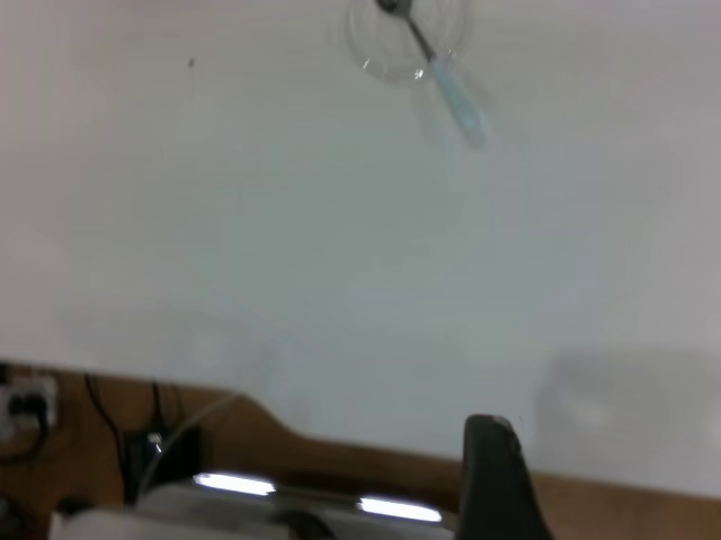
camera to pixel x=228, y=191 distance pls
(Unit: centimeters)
49.4 centimetres

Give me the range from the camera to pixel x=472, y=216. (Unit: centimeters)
45.6 centimetres

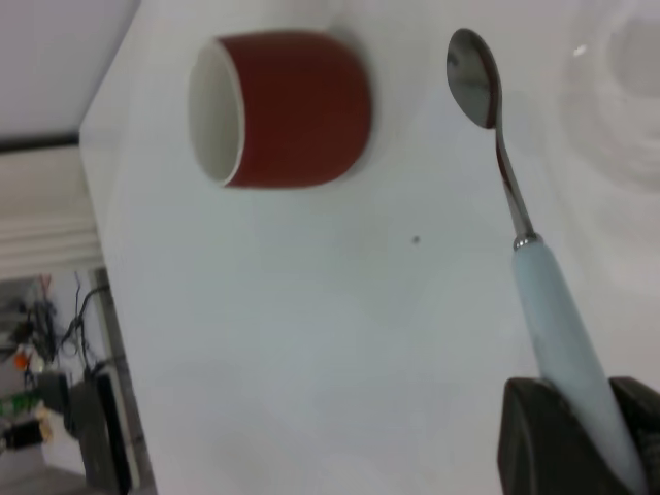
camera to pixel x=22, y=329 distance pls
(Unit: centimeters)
206.4 centimetres

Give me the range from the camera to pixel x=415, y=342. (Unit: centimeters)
37.7 centimetres

